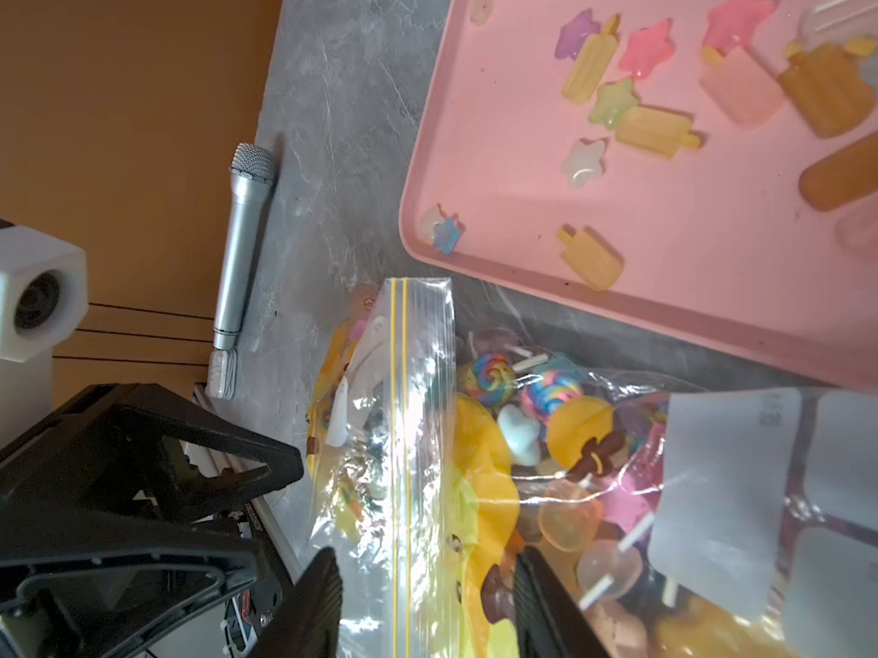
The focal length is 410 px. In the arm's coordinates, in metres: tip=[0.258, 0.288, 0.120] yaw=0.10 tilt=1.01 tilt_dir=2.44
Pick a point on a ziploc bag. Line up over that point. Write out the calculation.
Ziploc bag: pixel (424, 370)
Where the gripper would land: (584, 520)
Error right in the image ≈ -0.049 m
Error up in the image ≈ 0.051 m
Image right, in the arm's axes = (cos(yaw), sin(yaw)) = (cos(0.10), sin(0.10)) = (0.995, 0.100)
Image up, in the arm's axes = (-sin(yaw), cos(yaw)) = (-0.100, 0.995)
Move = error right × image right + error up × image up = -0.049 × (0.995, 0.100) + 0.051 × (-0.100, 0.995) = (-0.054, 0.046) m
Target = tip + move = (0.258, 0.288) + (-0.054, 0.046) = (0.204, 0.334) m
Length of the move = √((-0.054)² + 0.046²) = 0.071 m
Lined up already (within 0.02 m)? 0.071 ≥ 0.02, so no
